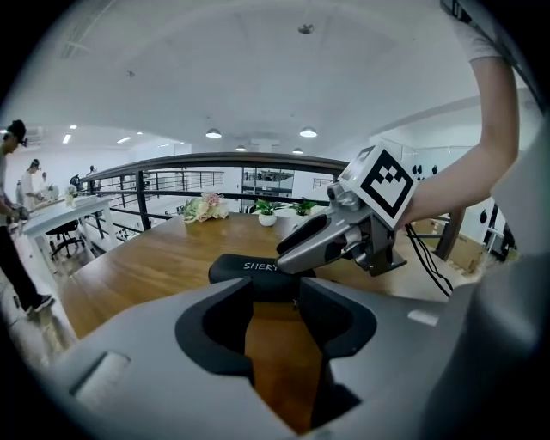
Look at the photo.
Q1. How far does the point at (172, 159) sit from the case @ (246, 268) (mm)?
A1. 833 mm

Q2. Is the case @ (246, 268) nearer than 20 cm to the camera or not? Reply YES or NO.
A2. YES

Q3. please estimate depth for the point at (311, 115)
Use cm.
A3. 340.2 cm

